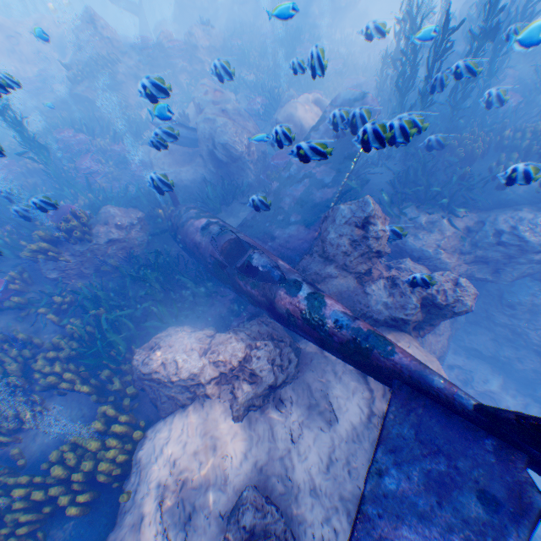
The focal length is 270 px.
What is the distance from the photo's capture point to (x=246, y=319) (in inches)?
263

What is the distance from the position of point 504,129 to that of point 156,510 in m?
13.6

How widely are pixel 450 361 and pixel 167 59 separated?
69.8 feet

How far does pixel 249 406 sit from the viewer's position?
195 inches

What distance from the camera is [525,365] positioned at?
9828mm

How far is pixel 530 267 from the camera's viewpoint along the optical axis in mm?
7848

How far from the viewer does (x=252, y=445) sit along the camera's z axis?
4.65m

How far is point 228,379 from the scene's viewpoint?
16.9 ft

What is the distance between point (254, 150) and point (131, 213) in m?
5.18

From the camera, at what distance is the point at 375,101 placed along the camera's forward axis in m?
8.11

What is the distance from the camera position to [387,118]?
11242 mm

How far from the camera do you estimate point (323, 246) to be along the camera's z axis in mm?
6027

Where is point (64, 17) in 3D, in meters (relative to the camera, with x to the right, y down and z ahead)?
(-15.66, -19.26, 20.58)

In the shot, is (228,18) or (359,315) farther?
(228,18)

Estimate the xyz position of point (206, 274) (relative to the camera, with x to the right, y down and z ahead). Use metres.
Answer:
(-1.74, 0.10, 7.36)

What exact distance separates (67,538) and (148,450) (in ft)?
6.39

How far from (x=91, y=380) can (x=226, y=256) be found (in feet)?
13.1

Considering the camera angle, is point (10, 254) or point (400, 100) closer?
point (10, 254)

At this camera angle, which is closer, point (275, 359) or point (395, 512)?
point (395, 512)

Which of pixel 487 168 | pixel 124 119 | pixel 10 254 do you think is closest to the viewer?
pixel 10 254

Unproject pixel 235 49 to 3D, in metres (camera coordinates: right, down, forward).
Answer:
(-2.13, -13.45, 16.45)

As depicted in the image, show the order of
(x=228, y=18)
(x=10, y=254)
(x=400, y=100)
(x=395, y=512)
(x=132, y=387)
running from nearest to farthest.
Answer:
(x=395, y=512) → (x=132, y=387) → (x=10, y=254) → (x=400, y=100) → (x=228, y=18)

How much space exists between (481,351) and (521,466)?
31.3 ft
